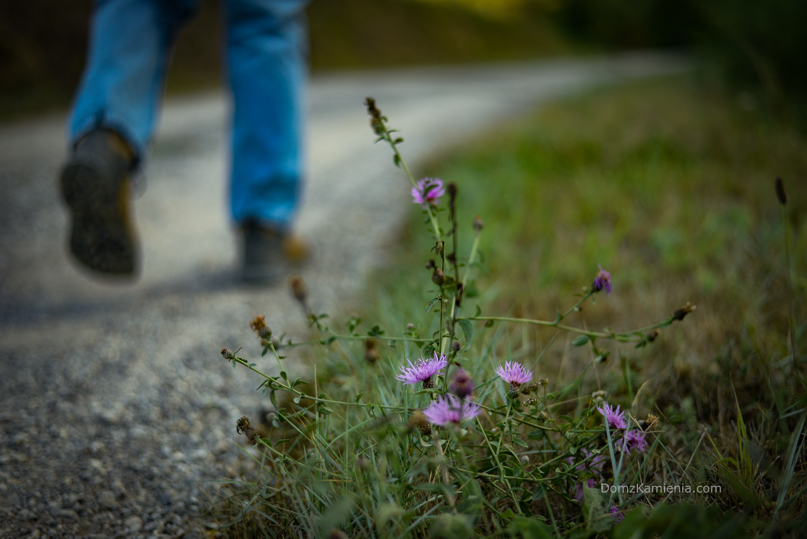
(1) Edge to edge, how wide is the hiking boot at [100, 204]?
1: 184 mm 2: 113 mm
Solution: 2
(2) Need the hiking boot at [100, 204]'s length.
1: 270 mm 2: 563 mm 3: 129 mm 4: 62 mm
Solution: 1
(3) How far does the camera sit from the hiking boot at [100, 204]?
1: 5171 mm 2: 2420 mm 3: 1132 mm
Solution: 3
